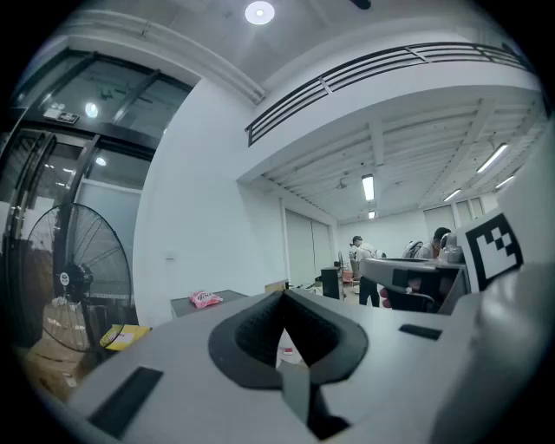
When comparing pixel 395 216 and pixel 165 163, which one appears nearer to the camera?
pixel 165 163

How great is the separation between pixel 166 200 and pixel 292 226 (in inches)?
105.05

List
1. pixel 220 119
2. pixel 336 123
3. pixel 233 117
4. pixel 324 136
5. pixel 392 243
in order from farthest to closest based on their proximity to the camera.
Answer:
1. pixel 392 243
2. pixel 233 117
3. pixel 220 119
4. pixel 324 136
5. pixel 336 123

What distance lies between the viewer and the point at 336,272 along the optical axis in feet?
8.450

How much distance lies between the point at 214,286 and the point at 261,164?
1667 millimetres

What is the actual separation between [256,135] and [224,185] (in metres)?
1.240

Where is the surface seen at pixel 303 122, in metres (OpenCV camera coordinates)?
(0.272, -1.144, 1.247)

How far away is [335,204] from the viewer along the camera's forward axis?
3.828 metres

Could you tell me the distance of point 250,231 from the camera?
1987mm

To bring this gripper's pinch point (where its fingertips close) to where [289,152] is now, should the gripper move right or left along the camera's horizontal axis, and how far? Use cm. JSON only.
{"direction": "right", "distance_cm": 11.8}

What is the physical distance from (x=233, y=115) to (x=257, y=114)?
68.3cm

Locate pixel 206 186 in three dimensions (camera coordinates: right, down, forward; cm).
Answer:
(-93.9, -48.5, 154.8)

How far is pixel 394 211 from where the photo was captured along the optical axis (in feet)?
13.771

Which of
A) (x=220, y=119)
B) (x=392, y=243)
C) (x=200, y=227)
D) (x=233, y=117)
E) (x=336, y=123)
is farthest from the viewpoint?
(x=392, y=243)

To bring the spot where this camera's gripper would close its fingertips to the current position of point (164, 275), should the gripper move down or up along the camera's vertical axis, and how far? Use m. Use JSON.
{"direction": "down", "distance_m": 0.455}

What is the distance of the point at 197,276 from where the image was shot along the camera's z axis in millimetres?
1260

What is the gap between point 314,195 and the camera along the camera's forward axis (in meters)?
3.292

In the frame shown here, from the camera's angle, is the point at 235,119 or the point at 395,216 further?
the point at 395,216

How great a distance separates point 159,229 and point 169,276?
482 millimetres

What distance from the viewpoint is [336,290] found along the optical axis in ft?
8.248

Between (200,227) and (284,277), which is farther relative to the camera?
(284,277)

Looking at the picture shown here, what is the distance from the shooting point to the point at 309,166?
215.0 centimetres

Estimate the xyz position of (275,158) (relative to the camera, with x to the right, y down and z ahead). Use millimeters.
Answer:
(-45, -840, 1564)

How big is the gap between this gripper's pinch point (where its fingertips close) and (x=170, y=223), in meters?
1.547

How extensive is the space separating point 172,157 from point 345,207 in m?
4.566

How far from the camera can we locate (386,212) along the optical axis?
4393mm

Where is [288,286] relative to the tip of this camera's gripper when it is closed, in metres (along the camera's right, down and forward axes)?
(0.162, 1.076, 2.111)
